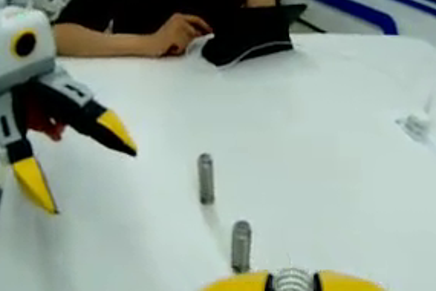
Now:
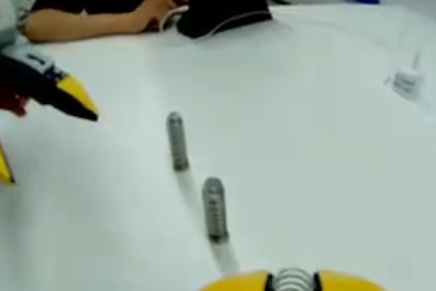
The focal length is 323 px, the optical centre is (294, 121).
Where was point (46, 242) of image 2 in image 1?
[80, 262]
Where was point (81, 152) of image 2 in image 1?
[111, 177]
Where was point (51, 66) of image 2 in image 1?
[90, 100]
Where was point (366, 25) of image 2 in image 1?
[383, 59]
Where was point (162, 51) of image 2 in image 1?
[186, 78]
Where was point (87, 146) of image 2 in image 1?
[119, 171]
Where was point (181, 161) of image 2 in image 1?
[207, 195]
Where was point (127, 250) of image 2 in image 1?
[157, 274]
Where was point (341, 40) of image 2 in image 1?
[358, 75]
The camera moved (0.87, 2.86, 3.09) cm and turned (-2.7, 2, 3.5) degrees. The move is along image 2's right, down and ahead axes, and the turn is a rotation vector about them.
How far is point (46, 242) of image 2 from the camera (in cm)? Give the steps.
Match in image 1: (80, 262)
Lens distortion: too large to triangulate
Estimated depth ≈ 18.8 cm
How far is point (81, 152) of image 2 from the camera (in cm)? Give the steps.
Match in image 1: (111, 177)
Lens distortion: too large to triangulate
Estimated depth ≈ 28.4 cm
